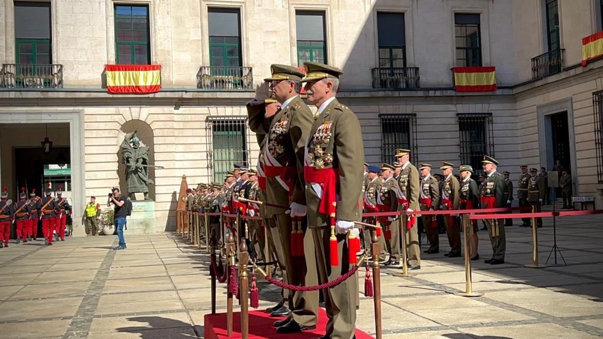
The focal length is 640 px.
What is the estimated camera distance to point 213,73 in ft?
89.4

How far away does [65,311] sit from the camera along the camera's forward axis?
823cm

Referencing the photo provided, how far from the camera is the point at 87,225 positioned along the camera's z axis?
25141mm

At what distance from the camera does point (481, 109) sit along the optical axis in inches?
1164

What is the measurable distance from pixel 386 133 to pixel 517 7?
28.3ft

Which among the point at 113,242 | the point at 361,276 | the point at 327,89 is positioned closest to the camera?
the point at 327,89

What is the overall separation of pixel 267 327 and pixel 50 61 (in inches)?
911

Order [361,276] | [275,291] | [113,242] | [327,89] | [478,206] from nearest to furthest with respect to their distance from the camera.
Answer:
1. [327,89]
2. [275,291]
3. [361,276]
4. [478,206]
5. [113,242]

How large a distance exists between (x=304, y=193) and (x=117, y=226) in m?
13.7

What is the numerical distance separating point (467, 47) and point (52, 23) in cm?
1826

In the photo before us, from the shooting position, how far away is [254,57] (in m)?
27.7

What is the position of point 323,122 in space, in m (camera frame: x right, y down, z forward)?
(0.17, -0.37, 5.08)

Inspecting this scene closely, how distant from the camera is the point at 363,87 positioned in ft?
93.8

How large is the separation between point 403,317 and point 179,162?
20.5 meters

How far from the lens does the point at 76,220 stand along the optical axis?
82.4 feet

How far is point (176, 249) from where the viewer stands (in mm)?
17500

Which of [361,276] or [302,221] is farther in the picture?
[361,276]

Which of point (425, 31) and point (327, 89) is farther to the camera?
point (425, 31)

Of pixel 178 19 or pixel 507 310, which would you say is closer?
pixel 507 310

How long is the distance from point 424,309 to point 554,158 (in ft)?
73.9

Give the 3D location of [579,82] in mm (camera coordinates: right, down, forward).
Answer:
(10776, -3364, 24953)

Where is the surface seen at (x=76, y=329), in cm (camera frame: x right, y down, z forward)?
(-248, 177, 712)

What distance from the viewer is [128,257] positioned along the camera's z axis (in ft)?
50.7
